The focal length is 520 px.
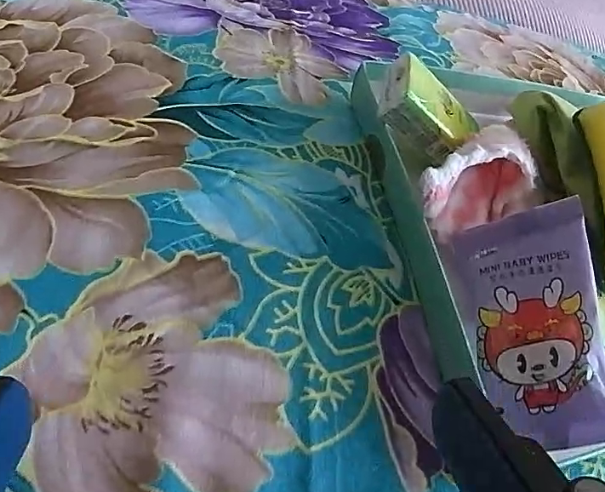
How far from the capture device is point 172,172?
0.814 ft

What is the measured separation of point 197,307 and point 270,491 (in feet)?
0.26

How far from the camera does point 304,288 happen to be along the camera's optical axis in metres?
0.23

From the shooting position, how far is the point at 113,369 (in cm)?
18.6

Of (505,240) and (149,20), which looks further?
(149,20)

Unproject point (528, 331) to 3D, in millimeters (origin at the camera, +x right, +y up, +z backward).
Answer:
(91, -34, -193)

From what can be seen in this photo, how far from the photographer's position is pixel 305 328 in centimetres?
21.5

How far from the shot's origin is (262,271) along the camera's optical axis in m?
0.23

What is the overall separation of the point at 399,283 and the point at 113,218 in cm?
13.4

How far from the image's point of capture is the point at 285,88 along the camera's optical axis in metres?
0.31

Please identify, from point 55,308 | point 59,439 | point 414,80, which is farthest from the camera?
point 414,80

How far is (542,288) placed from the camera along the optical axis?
0.20 metres

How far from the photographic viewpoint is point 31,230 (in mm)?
213

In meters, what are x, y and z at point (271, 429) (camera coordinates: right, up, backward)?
(-0.010, -0.068, -0.185)

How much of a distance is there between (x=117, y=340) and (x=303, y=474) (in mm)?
88

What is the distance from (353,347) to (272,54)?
209 millimetres

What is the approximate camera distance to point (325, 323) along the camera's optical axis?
0.22 meters

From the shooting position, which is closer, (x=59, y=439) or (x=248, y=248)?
(x=59, y=439)

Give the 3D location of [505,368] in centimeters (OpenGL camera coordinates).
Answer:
(8.2, -4.8, -19.4)

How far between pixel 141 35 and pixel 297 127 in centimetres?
13.2

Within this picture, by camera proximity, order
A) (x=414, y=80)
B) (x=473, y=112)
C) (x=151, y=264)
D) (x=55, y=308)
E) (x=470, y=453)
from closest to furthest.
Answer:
1. (x=470, y=453)
2. (x=55, y=308)
3. (x=151, y=264)
4. (x=414, y=80)
5. (x=473, y=112)

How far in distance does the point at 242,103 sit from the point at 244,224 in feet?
0.30

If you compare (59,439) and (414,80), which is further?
(414,80)
